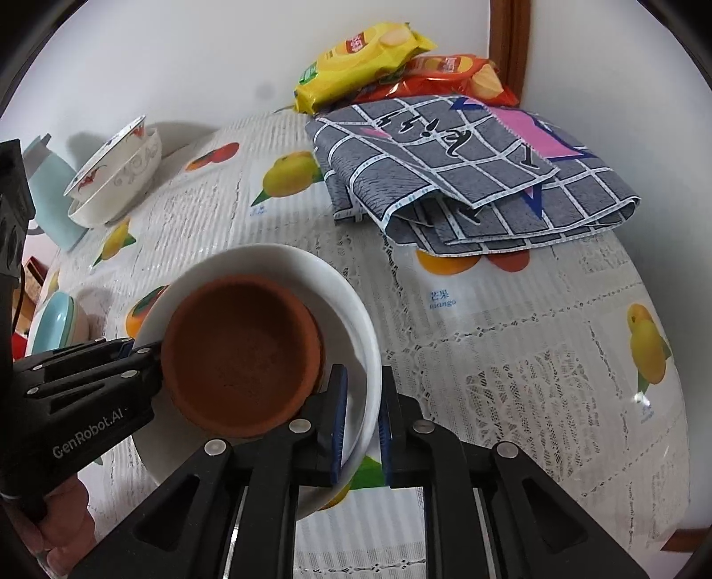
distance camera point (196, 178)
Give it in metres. 0.267 m
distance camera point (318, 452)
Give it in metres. 0.070 m
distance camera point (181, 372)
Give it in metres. 0.104 m
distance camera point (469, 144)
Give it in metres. 0.190 m
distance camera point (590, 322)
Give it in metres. 0.135 m
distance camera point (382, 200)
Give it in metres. 0.124 m
